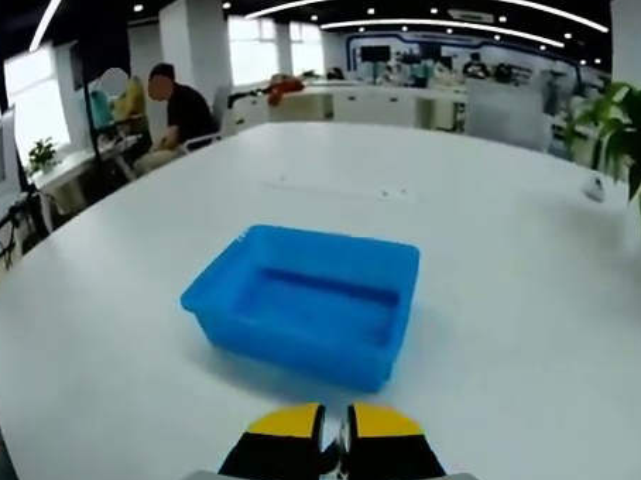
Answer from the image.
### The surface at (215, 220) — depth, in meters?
Around 0.436 meters

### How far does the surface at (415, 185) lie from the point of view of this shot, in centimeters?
Around 49.4 centimeters

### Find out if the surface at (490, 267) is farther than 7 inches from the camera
Yep

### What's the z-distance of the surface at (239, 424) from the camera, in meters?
Around 0.173 meters

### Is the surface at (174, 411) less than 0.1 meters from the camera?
Nope

